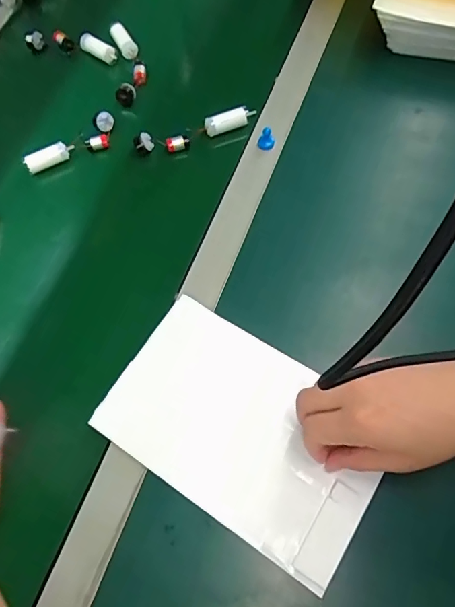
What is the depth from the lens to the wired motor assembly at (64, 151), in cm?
53.9
